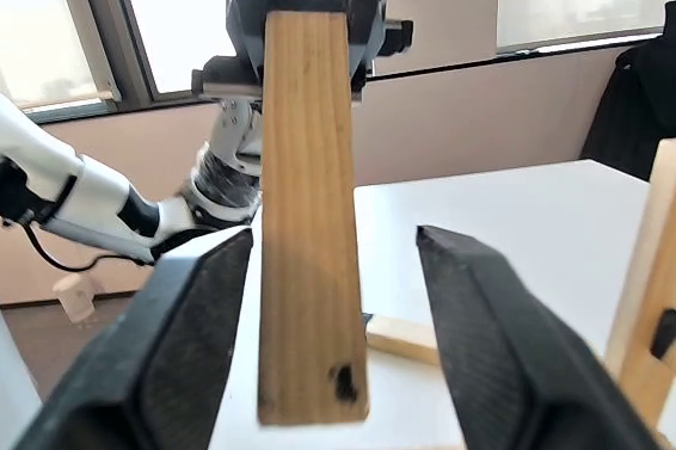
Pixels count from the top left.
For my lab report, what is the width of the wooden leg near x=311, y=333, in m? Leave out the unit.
0.029
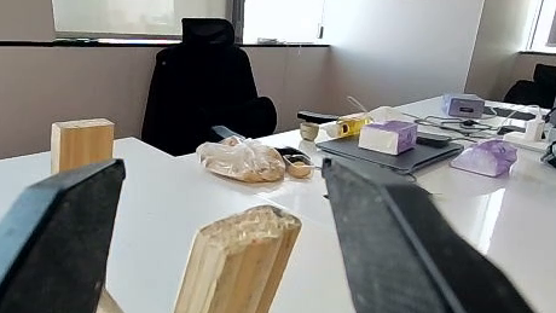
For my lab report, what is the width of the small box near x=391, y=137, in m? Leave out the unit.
0.077
